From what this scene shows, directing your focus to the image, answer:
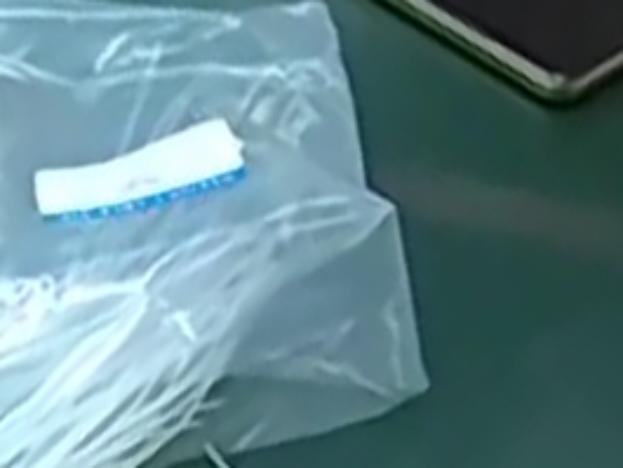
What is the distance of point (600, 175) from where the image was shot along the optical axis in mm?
576

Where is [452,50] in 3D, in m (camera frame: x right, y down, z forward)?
(0.049, -0.064, 0.621)

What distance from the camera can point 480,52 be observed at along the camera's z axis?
2.021ft

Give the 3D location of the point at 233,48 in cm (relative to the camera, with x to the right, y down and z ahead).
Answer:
(-2.7, -6.4, 61.6)

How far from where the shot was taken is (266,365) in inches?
19.15

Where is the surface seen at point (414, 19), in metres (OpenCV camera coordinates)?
(0.036, -0.076, 0.632)

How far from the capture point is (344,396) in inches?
19.16

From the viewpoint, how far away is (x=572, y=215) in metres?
0.559

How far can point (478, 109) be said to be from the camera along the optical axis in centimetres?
60.3

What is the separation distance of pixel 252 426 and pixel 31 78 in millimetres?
172

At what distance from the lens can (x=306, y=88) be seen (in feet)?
1.982

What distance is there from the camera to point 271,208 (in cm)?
49.2

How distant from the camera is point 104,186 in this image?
1.704 feet

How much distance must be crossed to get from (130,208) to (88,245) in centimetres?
1.9
